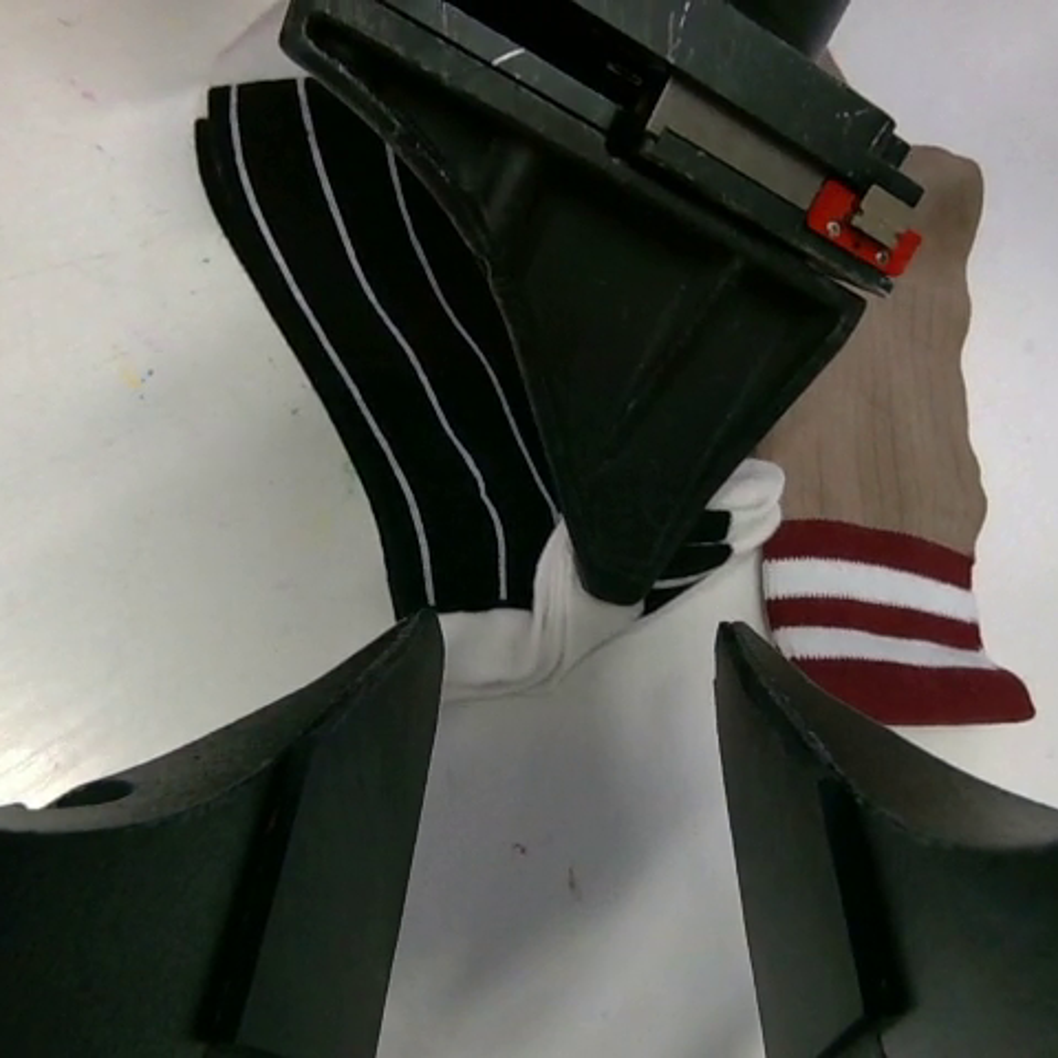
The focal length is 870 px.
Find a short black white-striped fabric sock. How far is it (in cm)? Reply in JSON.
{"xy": [375, 292], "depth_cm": 20.8}
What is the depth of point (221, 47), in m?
0.221
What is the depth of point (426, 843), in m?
0.183
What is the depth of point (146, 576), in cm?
17.8
